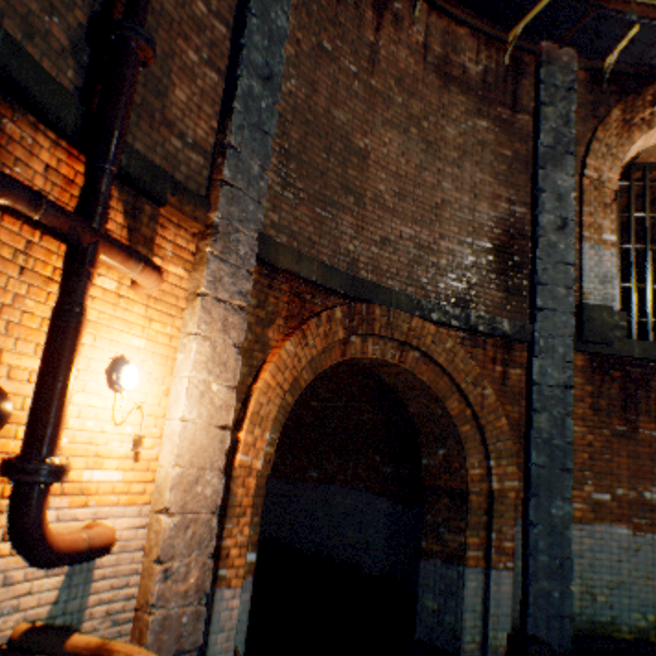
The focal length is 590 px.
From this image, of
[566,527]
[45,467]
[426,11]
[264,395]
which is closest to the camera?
[45,467]

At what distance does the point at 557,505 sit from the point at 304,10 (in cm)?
740

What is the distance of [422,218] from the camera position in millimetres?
8415

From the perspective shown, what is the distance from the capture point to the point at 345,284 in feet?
23.9

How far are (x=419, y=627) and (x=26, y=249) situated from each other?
7300 mm

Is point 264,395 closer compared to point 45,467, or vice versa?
point 45,467

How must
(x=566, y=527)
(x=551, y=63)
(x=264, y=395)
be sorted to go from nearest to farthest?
(x=264, y=395) < (x=566, y=527) < (x=551, y=63)

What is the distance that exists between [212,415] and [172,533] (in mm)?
1053

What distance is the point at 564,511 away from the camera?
8.31 meters

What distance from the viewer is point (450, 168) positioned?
8.82 metres

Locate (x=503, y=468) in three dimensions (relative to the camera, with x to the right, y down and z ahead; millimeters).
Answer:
(2447, 1941, 8233)

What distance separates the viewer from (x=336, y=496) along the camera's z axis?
11558 mm

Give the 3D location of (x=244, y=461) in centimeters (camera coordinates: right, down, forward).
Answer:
(-83, 131, 588)

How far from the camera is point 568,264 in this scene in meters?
9.08

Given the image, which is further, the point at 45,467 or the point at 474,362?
the point at 474,362

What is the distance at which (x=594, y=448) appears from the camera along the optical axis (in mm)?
8775

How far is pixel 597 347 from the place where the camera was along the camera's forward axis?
29.5 ft

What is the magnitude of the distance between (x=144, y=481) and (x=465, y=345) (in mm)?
5044

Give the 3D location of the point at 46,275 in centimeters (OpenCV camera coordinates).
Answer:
(-192, -37, 405)

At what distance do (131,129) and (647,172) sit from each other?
11605mm

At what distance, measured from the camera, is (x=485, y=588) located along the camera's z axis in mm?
7998

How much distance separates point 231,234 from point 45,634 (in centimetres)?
354

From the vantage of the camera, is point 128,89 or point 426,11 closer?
point 128,89
